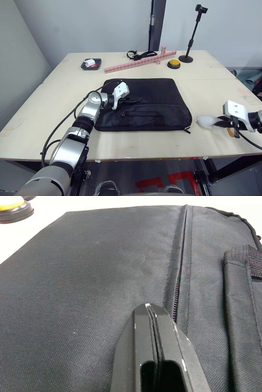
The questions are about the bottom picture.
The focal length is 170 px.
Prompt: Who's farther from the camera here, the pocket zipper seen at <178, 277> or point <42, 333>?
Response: The pocket zipper seen at <178, 277>

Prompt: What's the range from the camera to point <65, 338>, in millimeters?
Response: 90mm

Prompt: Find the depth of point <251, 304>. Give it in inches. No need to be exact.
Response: 4in

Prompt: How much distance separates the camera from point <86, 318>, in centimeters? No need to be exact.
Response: 10cm

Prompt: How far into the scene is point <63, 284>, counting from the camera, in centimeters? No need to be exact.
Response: 12cm

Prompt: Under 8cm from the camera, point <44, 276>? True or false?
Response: False

